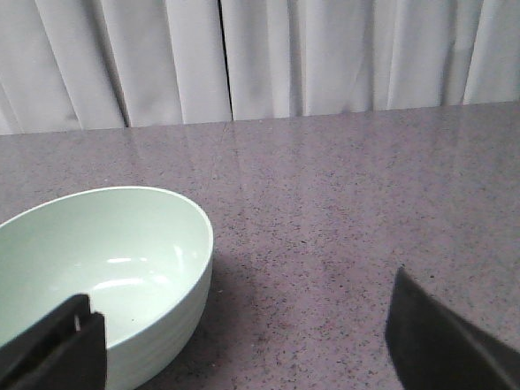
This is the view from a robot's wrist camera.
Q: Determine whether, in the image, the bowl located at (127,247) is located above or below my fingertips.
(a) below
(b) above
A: b
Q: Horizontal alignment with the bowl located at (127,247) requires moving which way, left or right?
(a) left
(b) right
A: a
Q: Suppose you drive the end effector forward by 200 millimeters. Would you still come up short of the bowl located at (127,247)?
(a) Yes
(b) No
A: a
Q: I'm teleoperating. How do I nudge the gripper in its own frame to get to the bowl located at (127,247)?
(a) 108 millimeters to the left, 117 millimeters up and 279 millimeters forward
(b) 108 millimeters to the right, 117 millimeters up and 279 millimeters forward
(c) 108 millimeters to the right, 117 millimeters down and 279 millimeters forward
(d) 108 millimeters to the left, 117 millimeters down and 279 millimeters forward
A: d
